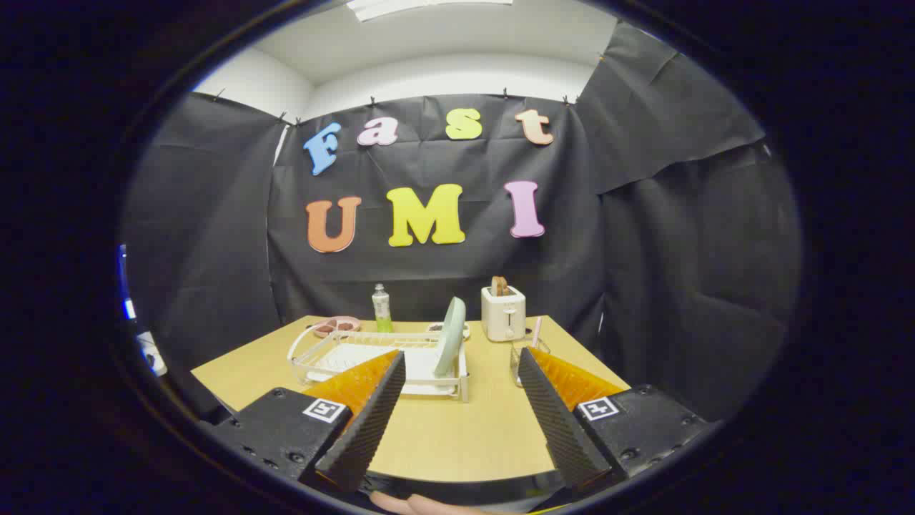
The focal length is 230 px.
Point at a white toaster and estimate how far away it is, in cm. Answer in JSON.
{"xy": [504, 315], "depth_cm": 67.5}
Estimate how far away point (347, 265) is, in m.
0.955
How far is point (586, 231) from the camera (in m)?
1.001
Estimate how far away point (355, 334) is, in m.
0.608
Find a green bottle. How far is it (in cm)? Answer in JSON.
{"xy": [382, 307], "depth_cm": 75.0}
